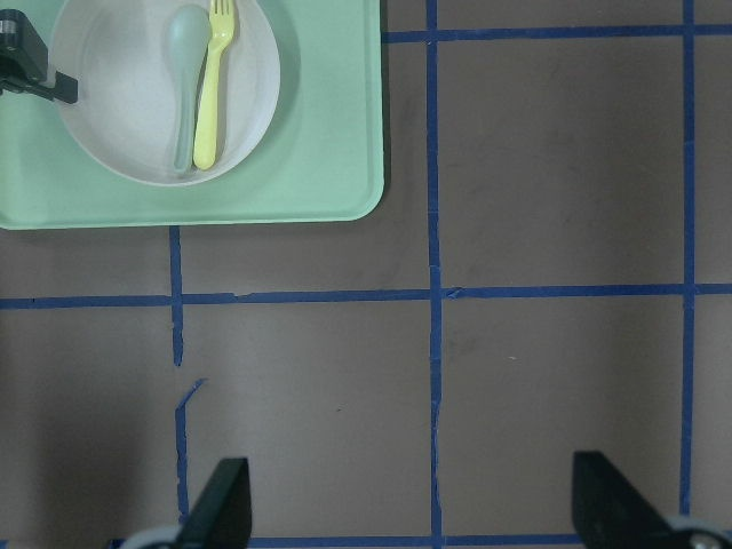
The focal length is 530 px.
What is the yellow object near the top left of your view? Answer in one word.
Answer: Fork
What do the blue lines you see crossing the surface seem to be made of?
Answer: They seem to be made of strips of adhesive tape.
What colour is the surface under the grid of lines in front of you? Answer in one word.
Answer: Grey
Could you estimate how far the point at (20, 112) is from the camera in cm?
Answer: 49.0 cm
